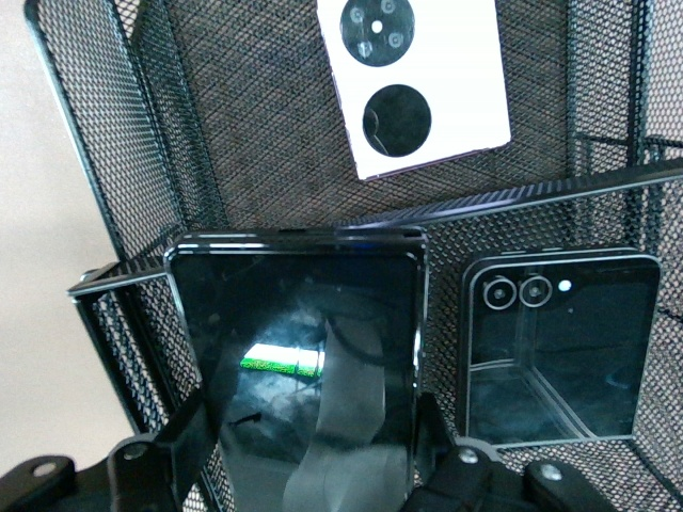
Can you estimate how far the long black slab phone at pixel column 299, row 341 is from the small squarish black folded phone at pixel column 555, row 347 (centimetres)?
The 3D distance between the small squarish black folded phone at pixel column 555, row 347 and the long black slab phone at pixel column 299, row 341 comes to 10.9 centimetres.

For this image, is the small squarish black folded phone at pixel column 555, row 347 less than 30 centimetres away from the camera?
yes

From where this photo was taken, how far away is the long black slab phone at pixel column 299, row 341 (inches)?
Along the camera's viewing axis, the long black slab phone at pixel column 299, row 341 is 4.4 inches out.

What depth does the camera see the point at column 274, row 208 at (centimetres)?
Looking through the camera, the point at column 274, row 208 is about 28.1 centimetres away.

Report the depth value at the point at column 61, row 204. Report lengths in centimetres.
The z-distance from the camera to the point at column 61, row 204 is 27.5 centimetres.

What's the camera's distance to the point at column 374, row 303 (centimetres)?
The distance from the camera to the point at column 374, row 303 is 10.3 centimetres.

